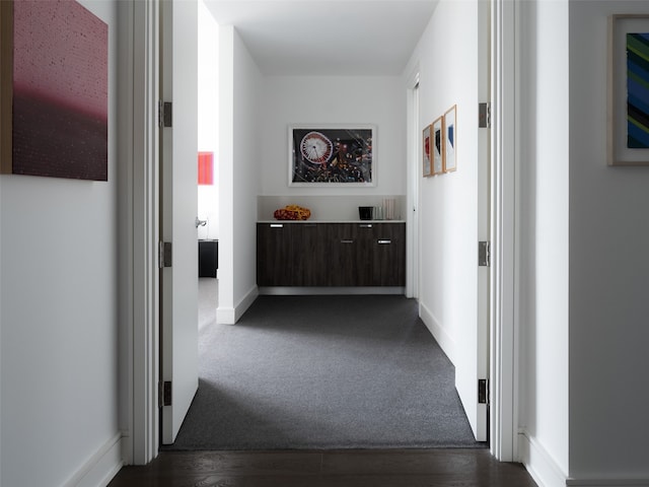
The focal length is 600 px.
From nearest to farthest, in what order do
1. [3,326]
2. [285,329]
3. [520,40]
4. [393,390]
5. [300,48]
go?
[3,326], [520,40], [393,390], [285,329], [300,48]

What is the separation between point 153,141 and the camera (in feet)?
8.15

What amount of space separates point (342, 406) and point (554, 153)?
5.75ft

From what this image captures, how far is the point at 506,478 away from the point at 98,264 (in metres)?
1.75

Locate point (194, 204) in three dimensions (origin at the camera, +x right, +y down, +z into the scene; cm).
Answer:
(-70, -21, 323)

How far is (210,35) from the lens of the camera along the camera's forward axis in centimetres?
578

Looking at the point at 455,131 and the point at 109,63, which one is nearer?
the point at 109,63

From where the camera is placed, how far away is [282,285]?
275 inches

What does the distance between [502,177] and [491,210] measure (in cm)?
19

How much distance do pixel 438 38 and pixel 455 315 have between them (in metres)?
2.21

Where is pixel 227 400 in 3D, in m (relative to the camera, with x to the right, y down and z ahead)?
(-0.53, 0.86, 3.30)

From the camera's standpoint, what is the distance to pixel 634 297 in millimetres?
2012

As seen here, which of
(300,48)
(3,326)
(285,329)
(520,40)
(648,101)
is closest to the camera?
(3,326)

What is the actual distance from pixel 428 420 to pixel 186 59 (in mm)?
2163

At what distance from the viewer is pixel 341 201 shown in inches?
295

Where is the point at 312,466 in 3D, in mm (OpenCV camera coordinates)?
(-48, 916, 2475)

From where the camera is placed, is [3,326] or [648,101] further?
[648,101]

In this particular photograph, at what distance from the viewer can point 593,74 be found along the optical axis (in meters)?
2.00

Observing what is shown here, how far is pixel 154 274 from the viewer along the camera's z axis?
98.7 inches

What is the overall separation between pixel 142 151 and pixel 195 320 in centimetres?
115

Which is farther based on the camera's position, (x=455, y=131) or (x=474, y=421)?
(x=455, y=131)

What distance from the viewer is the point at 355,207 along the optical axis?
7.51 metres

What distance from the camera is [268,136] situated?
7.41 metres
